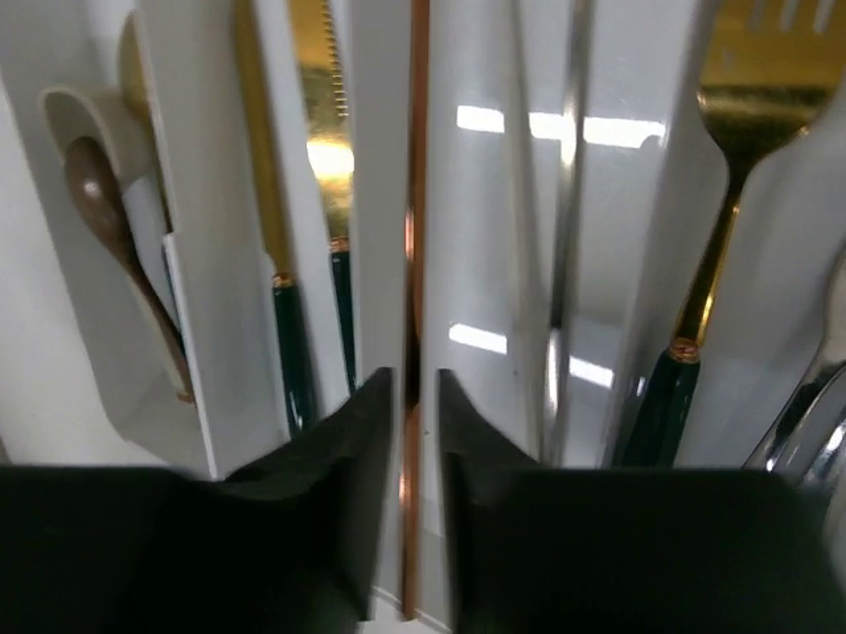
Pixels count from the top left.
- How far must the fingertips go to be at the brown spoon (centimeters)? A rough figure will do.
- 18 centimetres
